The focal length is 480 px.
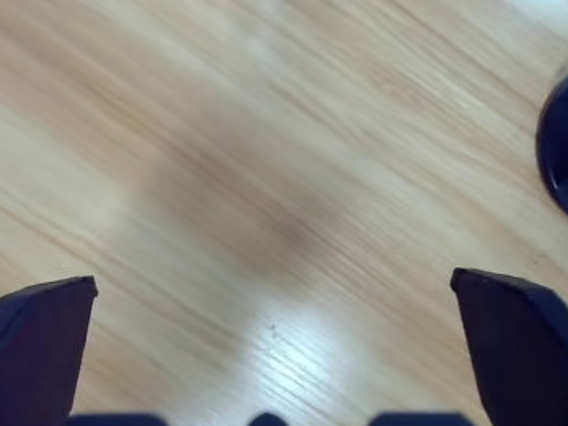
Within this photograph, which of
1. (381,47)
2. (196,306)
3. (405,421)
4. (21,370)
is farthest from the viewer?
(381,47)

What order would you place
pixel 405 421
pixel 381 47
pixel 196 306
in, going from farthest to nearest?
pixel 381 47, pixel 196 306, pixel 405 421

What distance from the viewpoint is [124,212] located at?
0.937 ft

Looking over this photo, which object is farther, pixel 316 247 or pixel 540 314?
pixel 316 247

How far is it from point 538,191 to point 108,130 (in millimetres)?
266

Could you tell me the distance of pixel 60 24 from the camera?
0.976ft

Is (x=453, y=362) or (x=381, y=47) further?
(x=381, y=47)

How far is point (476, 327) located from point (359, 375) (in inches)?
7.52

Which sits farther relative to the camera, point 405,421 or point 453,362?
point 453,362

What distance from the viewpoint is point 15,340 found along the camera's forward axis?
7.7 cm

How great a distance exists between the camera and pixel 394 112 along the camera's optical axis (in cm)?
30.9

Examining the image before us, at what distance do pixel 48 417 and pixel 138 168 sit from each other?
0.219 m

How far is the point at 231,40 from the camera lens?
1.002 ft

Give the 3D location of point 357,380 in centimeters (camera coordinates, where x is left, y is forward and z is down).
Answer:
(-4.6, 28.4, 10.3)

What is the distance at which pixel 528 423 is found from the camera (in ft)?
0.274

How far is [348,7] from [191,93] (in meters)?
0.108

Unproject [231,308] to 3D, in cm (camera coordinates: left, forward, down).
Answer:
(3.2, 28.3, 5.7)

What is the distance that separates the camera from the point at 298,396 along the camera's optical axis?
10.99 inches

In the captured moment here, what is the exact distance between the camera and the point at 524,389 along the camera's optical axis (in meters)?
0.087

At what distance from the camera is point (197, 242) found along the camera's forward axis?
0.287m

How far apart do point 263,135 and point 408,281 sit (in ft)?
0.413

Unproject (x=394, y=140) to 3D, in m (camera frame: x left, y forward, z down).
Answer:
(-0.067, 0.307, -0.043)

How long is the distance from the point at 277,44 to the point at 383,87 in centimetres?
6.9
